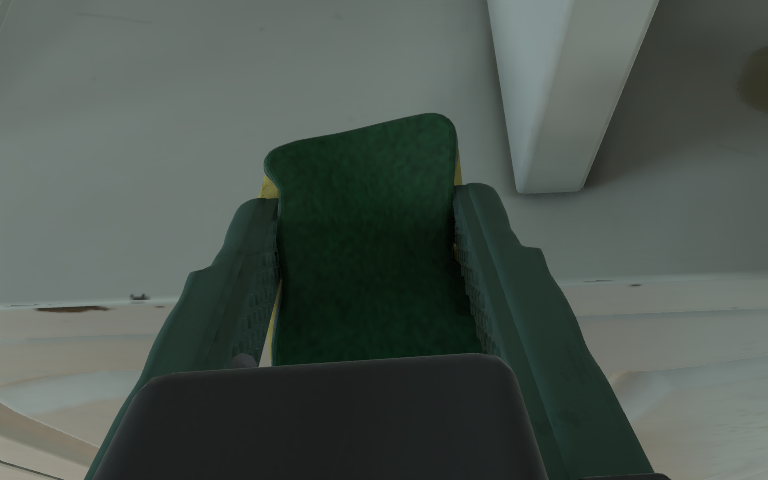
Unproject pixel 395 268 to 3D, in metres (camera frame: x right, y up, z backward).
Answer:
(0.003, -0.007, -0.155)

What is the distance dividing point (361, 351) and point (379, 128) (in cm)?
6.1

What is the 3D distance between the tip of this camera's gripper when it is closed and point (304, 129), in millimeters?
118

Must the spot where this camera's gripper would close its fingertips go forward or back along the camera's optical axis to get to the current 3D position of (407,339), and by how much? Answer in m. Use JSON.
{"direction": "back", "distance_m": 0.019}

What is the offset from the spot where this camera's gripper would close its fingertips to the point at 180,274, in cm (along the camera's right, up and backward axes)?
(-7.5, -1.9, -7.2)

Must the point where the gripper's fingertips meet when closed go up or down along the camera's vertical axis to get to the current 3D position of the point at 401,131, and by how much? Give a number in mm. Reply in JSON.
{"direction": "up", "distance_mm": 24}

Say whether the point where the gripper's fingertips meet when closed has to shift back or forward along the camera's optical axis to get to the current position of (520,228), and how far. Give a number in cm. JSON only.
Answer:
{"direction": "forward", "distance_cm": 7.5}

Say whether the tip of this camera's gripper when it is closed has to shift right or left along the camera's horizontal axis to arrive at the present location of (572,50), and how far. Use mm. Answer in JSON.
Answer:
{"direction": "right", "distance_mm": 60}

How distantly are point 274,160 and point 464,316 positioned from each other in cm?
6.3

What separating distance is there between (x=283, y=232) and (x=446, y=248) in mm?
41

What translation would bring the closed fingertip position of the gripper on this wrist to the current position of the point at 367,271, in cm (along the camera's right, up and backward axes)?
(0.0, -1.4, 1.4)

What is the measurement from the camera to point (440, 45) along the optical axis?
0.966 feet

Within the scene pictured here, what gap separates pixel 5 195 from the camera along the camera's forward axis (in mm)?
264

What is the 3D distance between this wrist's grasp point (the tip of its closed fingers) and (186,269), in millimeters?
105

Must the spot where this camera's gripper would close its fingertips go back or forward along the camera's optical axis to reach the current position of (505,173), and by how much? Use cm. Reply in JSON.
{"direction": "forward", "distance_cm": 8.8}

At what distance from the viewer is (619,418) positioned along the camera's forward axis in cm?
8.6

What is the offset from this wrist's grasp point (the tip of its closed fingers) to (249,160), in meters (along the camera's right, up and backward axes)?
(-0.054, 0.029, -0.098)

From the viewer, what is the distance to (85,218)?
25.6cm

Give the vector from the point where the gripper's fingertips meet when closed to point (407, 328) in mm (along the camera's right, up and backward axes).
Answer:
(10, -27, 18)

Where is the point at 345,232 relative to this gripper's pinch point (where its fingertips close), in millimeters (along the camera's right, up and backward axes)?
(-6, -4, 11)
